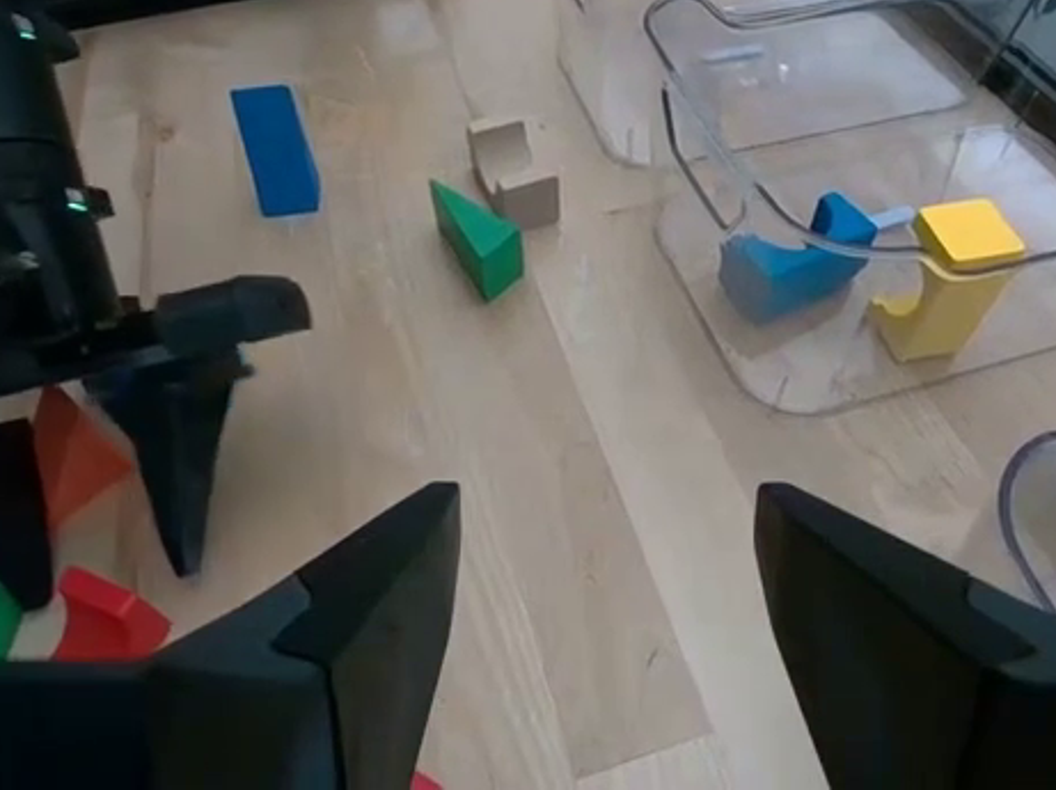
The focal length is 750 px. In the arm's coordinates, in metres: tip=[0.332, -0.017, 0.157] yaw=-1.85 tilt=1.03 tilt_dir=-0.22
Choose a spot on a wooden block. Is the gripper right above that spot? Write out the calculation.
Wooden block: pixel (484, 239)
Going straight down, the gripper lands at: (625, 752)
Gap right in the picture ≈ -0.049 m
Gap up in the picture ≈ 0.208 m
Picture right, in the arm's axes = (cos(yaw), sin(yaw)) = (cos(-1.85), sin(-1.85)) = (-0.276, -0.961)
Picture up, in the arm's axes = (-sin(yaw), cos(yaw)) = (0.961, -0.276)
Move = gap right × picture right + gap up × picture up = -0.049 × (-0.276, -0.961) + 0.208 × (0.961, -0.276) = (0.213, -0.010) m
Target = tip + move = (0.332, -0.017) + (0.213, -0.010) = (0.545, -0.027) m
Distance to move = √(0.213² + (-0.010)²) = 0.213 m
Lined up (within 0.02 m)? 0.213 ≥ 0.02, so no
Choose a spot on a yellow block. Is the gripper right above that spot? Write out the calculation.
Yellow block: pixel (928, 321)
Going straight down, the gripper lands at: (625, 752)
Gap right in the picture ≈ 0.135 m
Gap up in the picture ≈ 0.155 m
Picture right, in the arm's axes = (cos(yaw), sin(yaw)) = (cos(-1.85), sin(-1.85)) = (-0.276, -0.961)
Picture up, in the arm's axes = (-sin(yaw), cos(yaw)) = (0.961, -0.276)
Move = gap right × picture right + gap up × picture up = 0.135 × (-0.276, -0.961) + 0.155 × (0.961, -0.276) = (0.112, -0.173) m
Target = tip + move = (0.332, -0.017) + (0.112, -0.173) = (0.444, -0.190) m
Distance to move = √(0.112² + (-0.173)²) = 0.206 m
Lined up (within 0.02 m)? 0.206 ≥ 0.02, so no
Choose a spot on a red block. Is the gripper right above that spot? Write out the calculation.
Red block: pixel (117, 628)
Going straight down, the gripper lands at: (625, 752)
Gap right in the picture ≈ -0.170 m
Gap up in the picture ≈ 0.037 m
Picture right, in the arm's axes = (cos(yaw), sin(yaw)) = (cos(-1.85), sin(-1.85)) = (-0.276, -0.961)
Picture up, in the arm's axes = (-sin(yaw), cos(yaw)) = (0.961, -0.276)
Move = gap right × picture right + gap up × picture up = -0.170 × (-0.276, -0.961) + 0.037 × (0.961, -0.276) = (0.082, 0.153) m
Target = tip + move = (0.332, -0.017) + (0.082, 0.153) = (0.414, 0.136) m
Distance to move = √(0.082² + 0.153²) = 0.174 m
Lined up (within 0.02 m)? 0.174 ≥ 0.02, so no
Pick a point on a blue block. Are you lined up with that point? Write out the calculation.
Blue block: pixel (271, 129)
Going straight down, the gripper lands at: (625, 752)
Gap right in the picture ≈ -0.158 m
Gap up in the picture ≈ 0.278 m
Picture right, in the arm's axes = (cos(yaw), sin(yaw)) = (cos(-1.85), sin(-1.85)) = (-0.276, -0.961)
Picture up, in the arm's axes = (-sin(yaw), cos(yaw)) = (0.961, -0.276)
Move = gap right × picture right + gap up × picture up = -0.158 × (-0.276, -0.961) + 0.278 × (0.961, -0.276) = (0.311, 0.075) m
Target = tip + move = (0.332, -0.017) + (0.311, 0.075) = (0.643, 0.058) m
Distance to move = √(0.311² + 0.075²) = 0.320 m
Lined up (within 0.02 m)? 0.320 ≥ 0.02, so no
